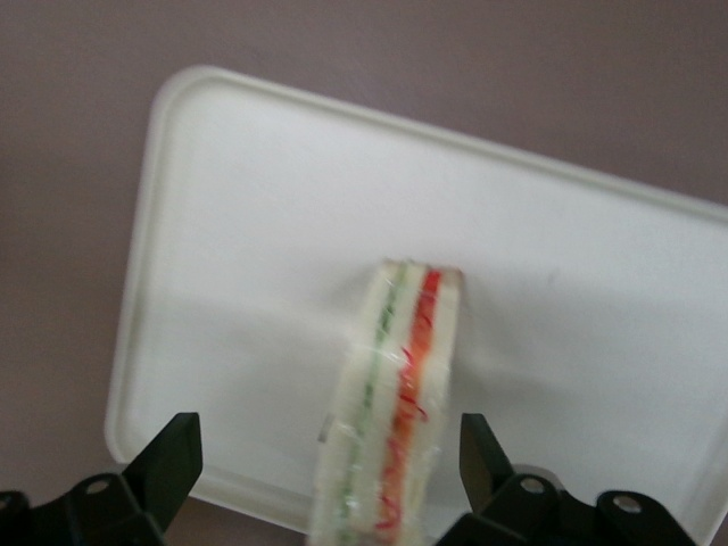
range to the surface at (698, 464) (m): 0.260
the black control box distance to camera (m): No black control box in this image.
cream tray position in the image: (261, 226)
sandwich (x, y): (398, 387)
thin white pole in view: False.
